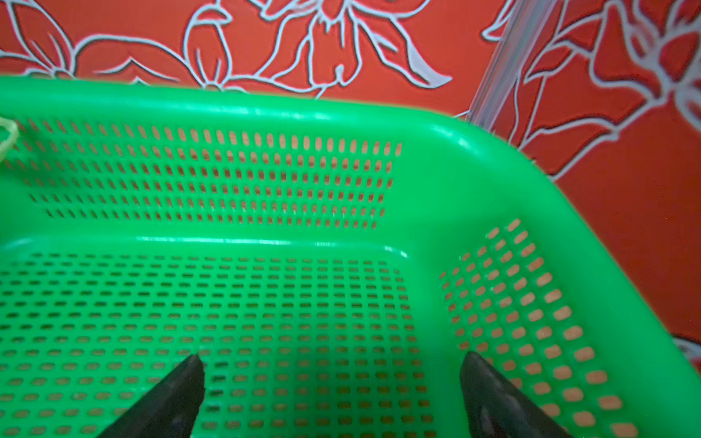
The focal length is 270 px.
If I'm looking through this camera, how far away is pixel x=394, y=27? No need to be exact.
From the lens, pixel x=394, y=27 is about 0.37 metres away.

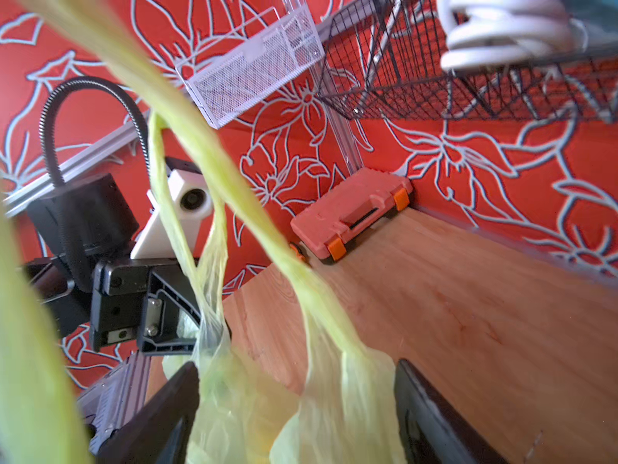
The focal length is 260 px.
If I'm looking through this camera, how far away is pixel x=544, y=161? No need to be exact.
From the lens, pixel x=544, y=161 is about 0.35 metres away.

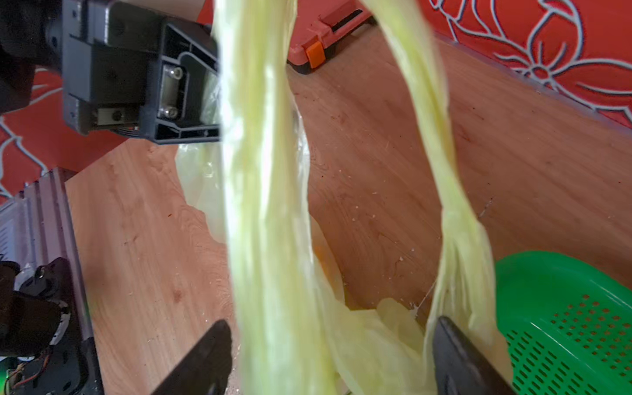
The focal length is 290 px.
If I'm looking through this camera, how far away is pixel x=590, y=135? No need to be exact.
From the lens, pixel x=590, y=135 is about 0.38 metres away.

